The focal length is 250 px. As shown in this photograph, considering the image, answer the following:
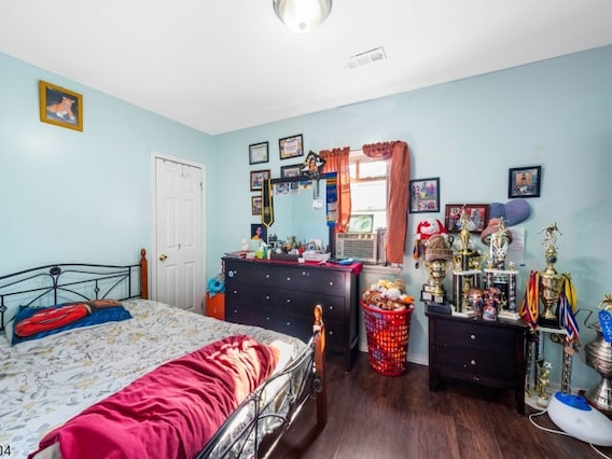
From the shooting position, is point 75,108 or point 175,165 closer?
point 75,108

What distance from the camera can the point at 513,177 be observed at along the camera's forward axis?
2251 mm

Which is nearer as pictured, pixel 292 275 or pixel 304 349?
pixel 304 349

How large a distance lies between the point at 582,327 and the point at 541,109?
5.86 ft

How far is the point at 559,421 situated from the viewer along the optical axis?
1739 millimetres

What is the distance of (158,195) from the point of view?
310cm

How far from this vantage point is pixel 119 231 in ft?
8.91

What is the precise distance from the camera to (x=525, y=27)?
180cm

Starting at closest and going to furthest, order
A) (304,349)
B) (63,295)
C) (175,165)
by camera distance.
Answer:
(304,349)
(63,295)
(175,165)

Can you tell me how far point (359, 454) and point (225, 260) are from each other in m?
2.24

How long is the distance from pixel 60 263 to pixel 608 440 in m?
4.29

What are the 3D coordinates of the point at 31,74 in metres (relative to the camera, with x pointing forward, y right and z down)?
(2.09, -2.35, -1.32)

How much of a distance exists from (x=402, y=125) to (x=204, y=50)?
1.94 meters

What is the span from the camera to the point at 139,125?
2.89 meters

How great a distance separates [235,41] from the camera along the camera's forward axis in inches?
74.0

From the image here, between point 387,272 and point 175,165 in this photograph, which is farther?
point 175,165

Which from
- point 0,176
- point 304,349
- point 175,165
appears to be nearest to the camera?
point 304,349

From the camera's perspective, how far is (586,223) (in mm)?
2064

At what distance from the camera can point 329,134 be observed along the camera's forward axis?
299cm

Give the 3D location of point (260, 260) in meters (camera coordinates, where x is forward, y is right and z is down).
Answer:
(2.89, -0.53, 0.35)

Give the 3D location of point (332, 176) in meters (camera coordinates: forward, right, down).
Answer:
(2.93, 0.29, -0.61)

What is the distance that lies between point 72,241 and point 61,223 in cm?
19

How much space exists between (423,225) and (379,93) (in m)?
1.43
